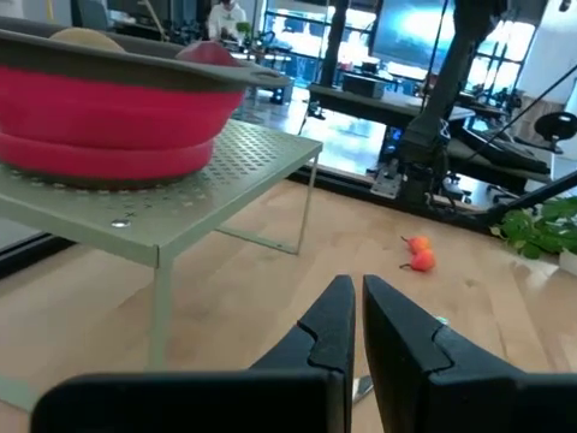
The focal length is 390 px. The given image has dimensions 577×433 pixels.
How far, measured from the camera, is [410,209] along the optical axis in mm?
734

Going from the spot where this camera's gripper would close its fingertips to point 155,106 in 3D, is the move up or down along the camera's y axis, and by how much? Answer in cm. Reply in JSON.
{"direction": "up", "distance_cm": 7.6}

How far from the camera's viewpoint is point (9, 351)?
311 mm

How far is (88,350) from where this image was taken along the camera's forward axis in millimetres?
323

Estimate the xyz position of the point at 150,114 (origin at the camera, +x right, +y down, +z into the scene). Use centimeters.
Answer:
(-7.1, -5.3, 20.7)

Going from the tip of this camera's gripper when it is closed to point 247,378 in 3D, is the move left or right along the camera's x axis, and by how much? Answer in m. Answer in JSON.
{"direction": "left", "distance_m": 0.023}

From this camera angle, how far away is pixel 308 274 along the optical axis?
0.479m

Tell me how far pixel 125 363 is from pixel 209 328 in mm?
76

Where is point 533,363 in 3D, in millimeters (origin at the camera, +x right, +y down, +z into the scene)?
(255, 154, 382)

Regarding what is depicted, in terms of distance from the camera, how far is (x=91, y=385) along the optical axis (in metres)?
0.036

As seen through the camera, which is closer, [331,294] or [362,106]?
[331,294]

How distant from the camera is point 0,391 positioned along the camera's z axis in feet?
0.917

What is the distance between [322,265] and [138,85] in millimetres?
357

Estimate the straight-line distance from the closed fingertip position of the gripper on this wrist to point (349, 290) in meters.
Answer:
0.017

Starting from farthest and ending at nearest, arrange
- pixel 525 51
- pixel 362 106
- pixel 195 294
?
pixel 525 51 > pixel 362 106 > pixel 195 294

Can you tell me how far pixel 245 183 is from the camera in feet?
0.955

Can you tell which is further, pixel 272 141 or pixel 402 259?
pixel 402 259

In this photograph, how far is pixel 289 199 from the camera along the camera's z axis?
0.702 m

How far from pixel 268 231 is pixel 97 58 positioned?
406 mm

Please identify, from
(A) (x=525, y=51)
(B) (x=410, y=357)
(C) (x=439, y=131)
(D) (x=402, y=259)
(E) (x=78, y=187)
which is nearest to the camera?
(B) (x=410, y=357)

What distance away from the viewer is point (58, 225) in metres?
0.204

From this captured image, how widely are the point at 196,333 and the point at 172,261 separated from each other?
0.174m

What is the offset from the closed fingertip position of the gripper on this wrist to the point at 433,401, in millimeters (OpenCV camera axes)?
(2, 6, -54)

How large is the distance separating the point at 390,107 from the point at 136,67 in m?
1.092

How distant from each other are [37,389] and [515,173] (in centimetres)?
109.5

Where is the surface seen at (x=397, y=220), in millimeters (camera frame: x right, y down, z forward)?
(197, 8, 689)

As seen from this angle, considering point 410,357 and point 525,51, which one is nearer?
point 410,357
